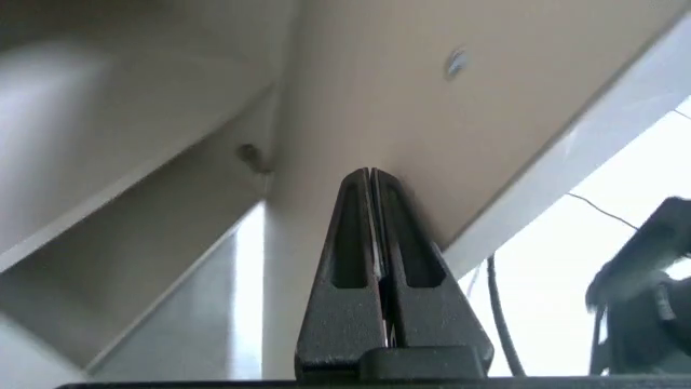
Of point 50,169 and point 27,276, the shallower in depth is point 50,169.
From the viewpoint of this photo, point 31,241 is 10.9 in away.
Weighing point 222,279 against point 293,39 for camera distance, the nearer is point 293,39.
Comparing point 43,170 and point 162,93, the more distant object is point 162,93.
